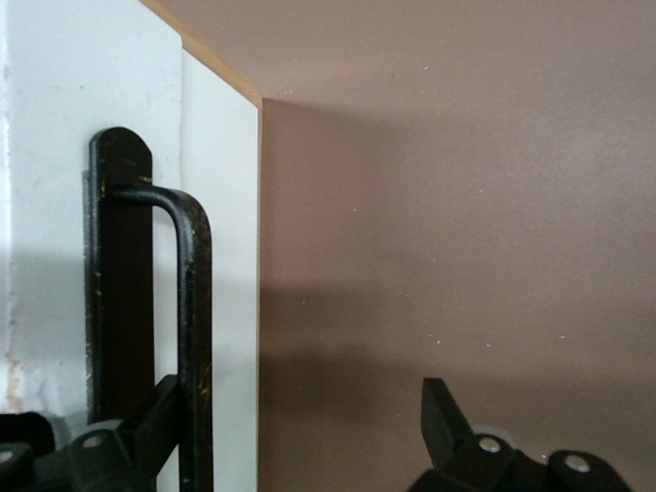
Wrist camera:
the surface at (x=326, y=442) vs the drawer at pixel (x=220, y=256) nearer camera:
The drawer at pixel (x=220, y=256)
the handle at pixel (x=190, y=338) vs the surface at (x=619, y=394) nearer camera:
The handle at pixel (x=190, y=338)
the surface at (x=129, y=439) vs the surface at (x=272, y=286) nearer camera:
The surface at (x=129, y=439)
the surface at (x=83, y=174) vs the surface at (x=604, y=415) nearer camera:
The surface at (x=83, y=174)
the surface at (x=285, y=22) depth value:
29.0 centimeters
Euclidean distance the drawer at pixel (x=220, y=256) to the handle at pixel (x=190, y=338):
10.5 centimeters
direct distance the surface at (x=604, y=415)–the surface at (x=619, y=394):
1.7 centimeters
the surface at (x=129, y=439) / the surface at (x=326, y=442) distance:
21.0 centimeters
